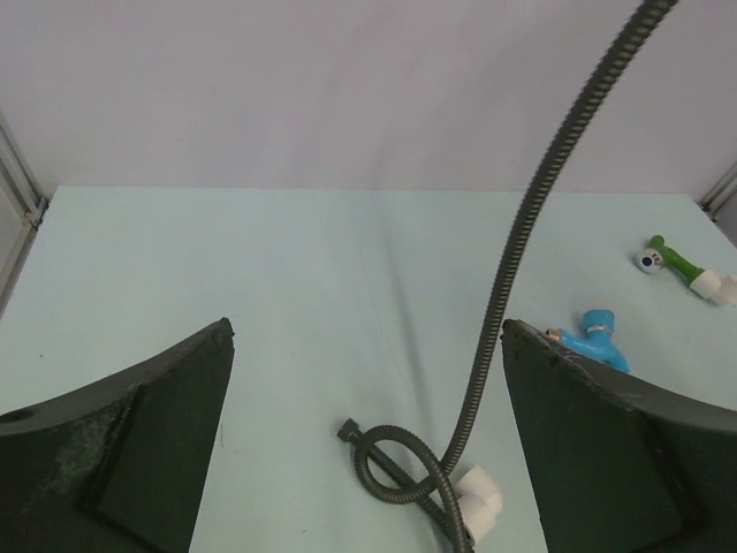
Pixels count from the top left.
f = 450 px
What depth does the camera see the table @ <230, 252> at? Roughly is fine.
around 61 cm
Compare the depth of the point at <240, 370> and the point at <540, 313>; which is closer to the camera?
the point at <240, 370>
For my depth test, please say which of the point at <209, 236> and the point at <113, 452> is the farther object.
the point at <209, 236>
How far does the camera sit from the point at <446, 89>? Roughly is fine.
around 62 cm
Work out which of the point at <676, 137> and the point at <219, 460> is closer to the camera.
the point at <219, 460>
